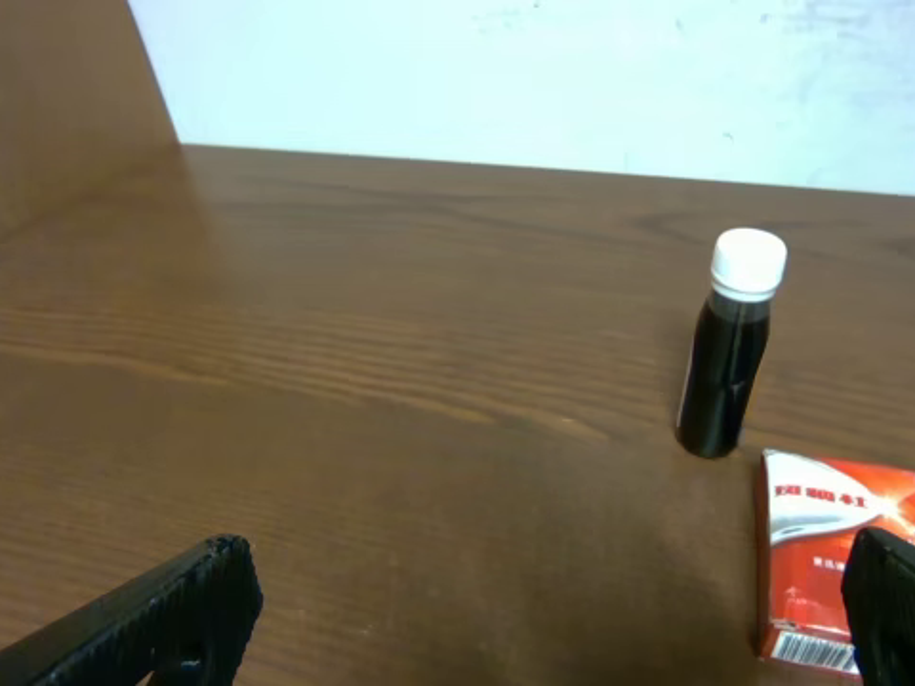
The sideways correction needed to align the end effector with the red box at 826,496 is 5 inches to the right.
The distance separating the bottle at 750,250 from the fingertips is 8 inches.
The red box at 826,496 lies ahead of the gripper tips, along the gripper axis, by 5 inches.
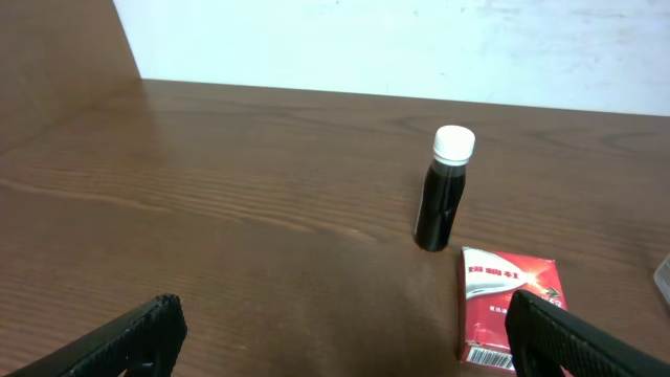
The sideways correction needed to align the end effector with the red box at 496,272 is 5 inches to the right.
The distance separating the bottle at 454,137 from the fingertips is 8 inches.
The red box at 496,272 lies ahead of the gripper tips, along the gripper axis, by 5 inches.
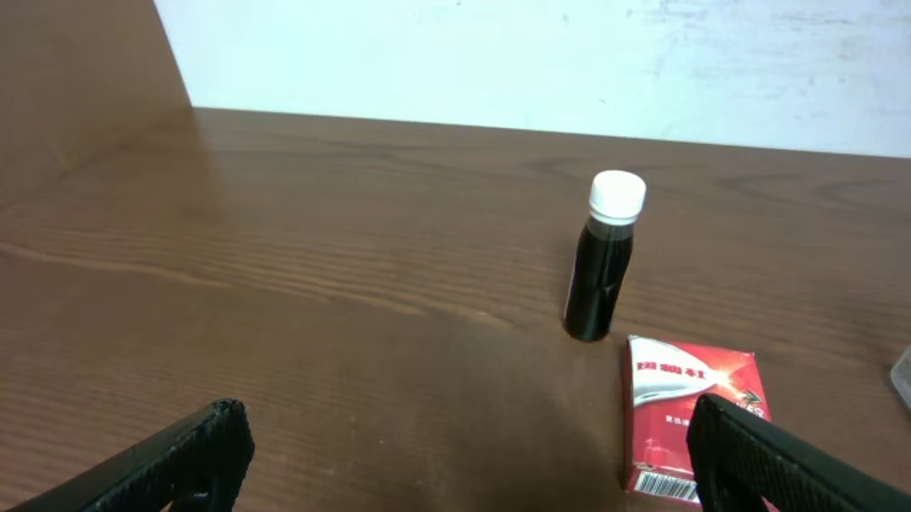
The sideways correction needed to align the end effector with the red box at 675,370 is 5 inches to the right.
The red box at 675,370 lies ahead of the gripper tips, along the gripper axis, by 5 inches.
